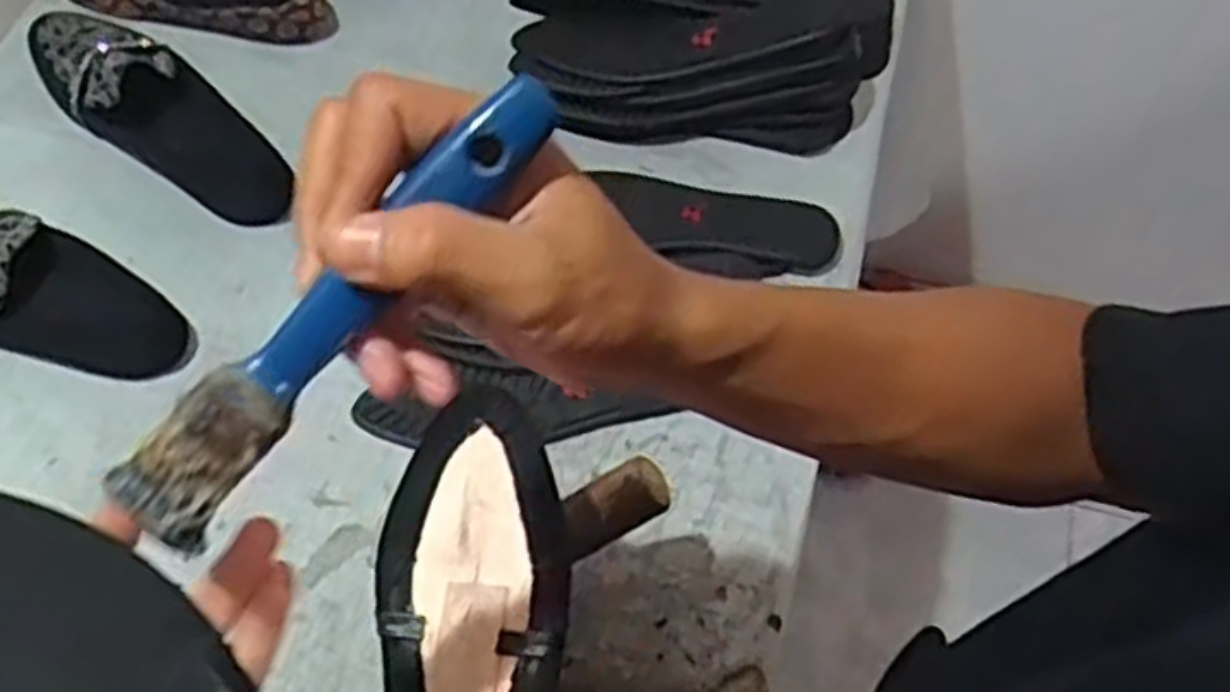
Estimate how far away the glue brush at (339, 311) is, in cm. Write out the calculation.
Edge pixels: (551, 93), (139, 524)
Physical size parallel to the image plane ≈ 16.1 cm
Size in pixels = sqrt((551 - 139)^2 + (524 - 93)^2) = 596 px
Focal length ≈ 1090 px
Distance = focal length * physical size / size in pixels = 1090 * 16.1 / 596 = 29.4 cm
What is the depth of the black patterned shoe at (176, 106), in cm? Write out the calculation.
Edge pixels: (30, 25), (291, 195)
Physical size parallel to the image plane ≈ 23.1 cm
Size in pixels = sqrt((291 - 30)^2 + (195 - 25)^2) = 311 px
Distance = focal length * physical size / size in pixels = 1090 * 23.1 / 311 = 81.0 cm
